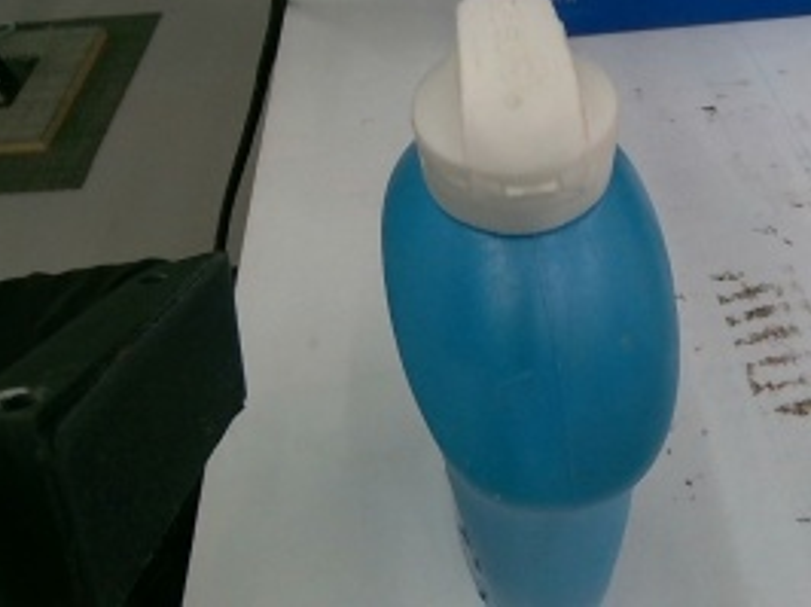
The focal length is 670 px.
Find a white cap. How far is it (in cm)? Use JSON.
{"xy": [516, 105], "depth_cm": 9.5}
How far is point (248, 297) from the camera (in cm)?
31.3
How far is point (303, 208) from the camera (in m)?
0.34
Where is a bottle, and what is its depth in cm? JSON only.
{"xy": [528, 294], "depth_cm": 10.3}
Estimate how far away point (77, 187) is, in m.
1.29
